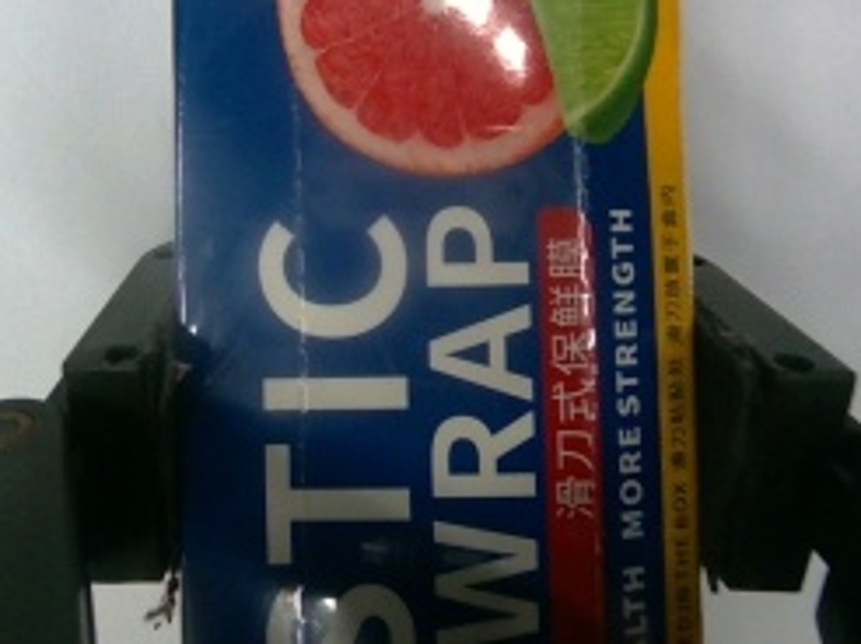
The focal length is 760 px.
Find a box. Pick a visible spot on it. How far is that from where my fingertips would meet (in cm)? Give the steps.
Where the fingertips would meet: pixel (401, 317), depth ≈ 11.2 cm
Box: pixel (439, 267), depth ≈ 6.9 cm
Ahead = object depth - fingertip depth = 6.9 - 11.2 = -4.3 cm
Right of the fingertips ≈ 0.0 cm
Down from the fingertips ≈ -0.8 cm
Total distance = sqrt(ahead^2 + right^2 + down^2) = sqrt((-4.3)^2 + 0.0^2 + (-0.8)^2) = 4.4 cm
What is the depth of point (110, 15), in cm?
12.7
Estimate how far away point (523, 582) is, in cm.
6.7
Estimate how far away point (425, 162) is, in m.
0.069
